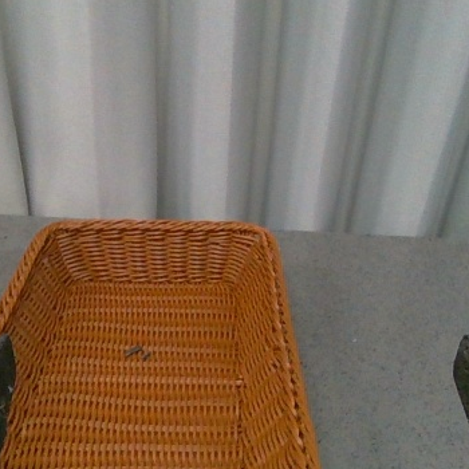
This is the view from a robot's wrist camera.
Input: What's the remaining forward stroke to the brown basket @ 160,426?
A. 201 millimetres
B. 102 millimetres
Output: A. 201 millimetres
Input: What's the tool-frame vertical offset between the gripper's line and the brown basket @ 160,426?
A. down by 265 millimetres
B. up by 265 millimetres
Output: A. down by 265 millimetres
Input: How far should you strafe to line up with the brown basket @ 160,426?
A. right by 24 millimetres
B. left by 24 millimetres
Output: B. left by 24 millimetres
